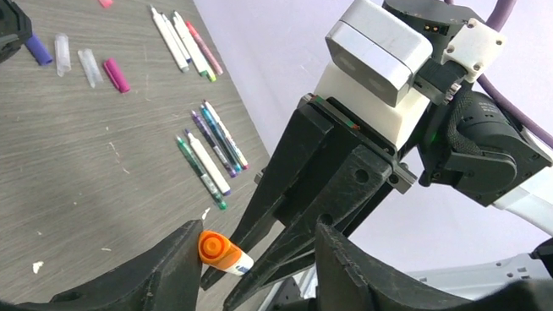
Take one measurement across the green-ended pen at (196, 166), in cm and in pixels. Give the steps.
Physical size: about 12.3 cm
Opposite edges: (175, 135), (225, 208)
Size in the image = sqrt((225 - 175)^2 + (208 - 135)^2) = 88 px
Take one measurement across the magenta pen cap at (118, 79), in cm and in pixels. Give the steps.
Physical size: about 4.2 cm
Opposite edges: (106, 60), (126, 92)
Size in the image = sqrt((126 - 106)^2 + (92 - 60)^2) = 38 px
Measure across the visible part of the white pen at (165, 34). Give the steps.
Physical size: about 11.2 cm
Opposite edges: (150, 6), (186, 71)
Size in the image = sqrt((186 - 150)^2 + (71 - 6)^2) = 74 px
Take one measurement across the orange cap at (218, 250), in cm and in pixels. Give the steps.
Physical size: about 1.2 cm
Opposite edges: (212, 265), (224, 236)
Size in the image = sqrt((224 - 212)^2 + (265 - 236)^2) = 31 px
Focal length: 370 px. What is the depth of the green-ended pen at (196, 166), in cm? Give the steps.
Distance = focal length * physical size / size in the image = 370 * 12.3 / 88 = 51.7 cm
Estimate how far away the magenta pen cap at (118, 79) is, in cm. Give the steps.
Distance = focal length * physical size / size in the image = 370 * 4.2 / 38 = 40.9 cm
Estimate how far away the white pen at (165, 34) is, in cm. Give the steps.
Distance = focal length * physical size / size in the image = 370 * 11.2 / 74 = 56.0 cm
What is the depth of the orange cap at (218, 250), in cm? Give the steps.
Distance = focal length * physical size / size in the image = 370 * 1.2 / 31 = 14.3 cm
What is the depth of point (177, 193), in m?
0.455
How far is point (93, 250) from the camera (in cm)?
32.8
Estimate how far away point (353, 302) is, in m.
0.083
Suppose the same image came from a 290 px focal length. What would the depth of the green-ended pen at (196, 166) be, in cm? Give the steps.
Distance = focal length * physical size / size in the image = 290 * 12.3 / 88 = 40.5 cm
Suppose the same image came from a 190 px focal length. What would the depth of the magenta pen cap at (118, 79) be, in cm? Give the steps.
Distance = focal length * physical size / size in the image = 190 * 4.2 / 38 = 21.0 cm
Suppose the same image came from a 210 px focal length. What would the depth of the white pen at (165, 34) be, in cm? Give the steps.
Distance = focal length * physical size / size in the image = 210 * 11.2 / 74 = 31.8 cm
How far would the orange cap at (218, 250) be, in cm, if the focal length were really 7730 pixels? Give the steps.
Distance = focal length * physical size / size in the image = 7730 * 1.2 / 31 = 299.2 cm
